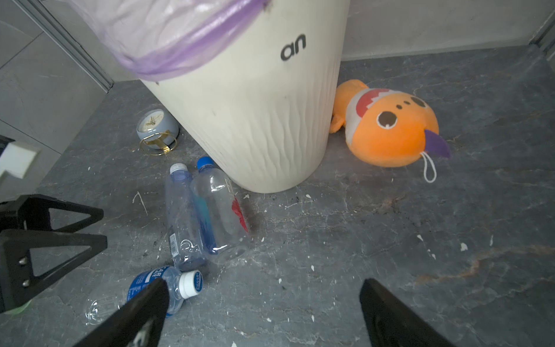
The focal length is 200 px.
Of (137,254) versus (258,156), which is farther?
(137,254)

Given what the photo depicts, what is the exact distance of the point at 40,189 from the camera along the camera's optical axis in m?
0.48

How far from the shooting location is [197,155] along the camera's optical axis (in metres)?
0.43

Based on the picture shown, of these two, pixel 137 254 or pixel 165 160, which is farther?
pixel 165 160

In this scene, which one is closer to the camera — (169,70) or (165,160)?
(169,70)

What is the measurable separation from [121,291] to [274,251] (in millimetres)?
267

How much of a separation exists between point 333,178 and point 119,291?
406 mm

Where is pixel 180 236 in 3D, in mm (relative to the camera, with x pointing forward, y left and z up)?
(288, 147, -88)

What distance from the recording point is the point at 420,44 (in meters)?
0.47

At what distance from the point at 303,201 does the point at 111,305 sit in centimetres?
35.4

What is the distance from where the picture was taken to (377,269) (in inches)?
10.78

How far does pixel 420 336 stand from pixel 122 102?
80.1 cm

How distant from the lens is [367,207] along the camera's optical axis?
314 millimetres

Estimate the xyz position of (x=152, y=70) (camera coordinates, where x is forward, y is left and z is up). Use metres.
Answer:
(0.142, 0.094, 0.073)

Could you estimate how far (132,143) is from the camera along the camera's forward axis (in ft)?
1.61

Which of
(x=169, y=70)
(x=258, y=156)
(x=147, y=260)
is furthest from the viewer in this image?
(x=147, y=260)

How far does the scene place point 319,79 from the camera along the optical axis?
19.4 cm

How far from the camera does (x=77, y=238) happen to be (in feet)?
0.66

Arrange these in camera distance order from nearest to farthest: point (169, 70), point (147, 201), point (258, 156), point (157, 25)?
point (157, 25) < point (169, 70) < point (258, 156) < point (147, 201)

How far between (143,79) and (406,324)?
0.723ft

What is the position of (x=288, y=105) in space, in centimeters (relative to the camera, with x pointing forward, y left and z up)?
(19.1, -0.9, 6.1)

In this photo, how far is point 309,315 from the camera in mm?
262

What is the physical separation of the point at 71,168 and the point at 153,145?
27.9 centimetres
